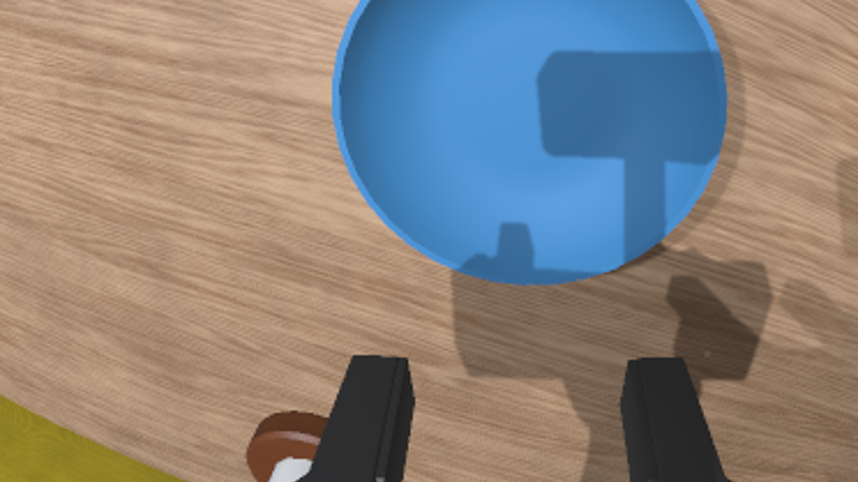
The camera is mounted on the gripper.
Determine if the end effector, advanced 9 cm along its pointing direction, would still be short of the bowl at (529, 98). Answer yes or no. Yes.
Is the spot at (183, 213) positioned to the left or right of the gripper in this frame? Left.
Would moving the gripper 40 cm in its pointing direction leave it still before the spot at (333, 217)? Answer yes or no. No.
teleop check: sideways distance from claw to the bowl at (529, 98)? 0.4 cm to the right.
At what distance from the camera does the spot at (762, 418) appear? 31.5 cm.
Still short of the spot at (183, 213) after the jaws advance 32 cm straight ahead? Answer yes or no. No.
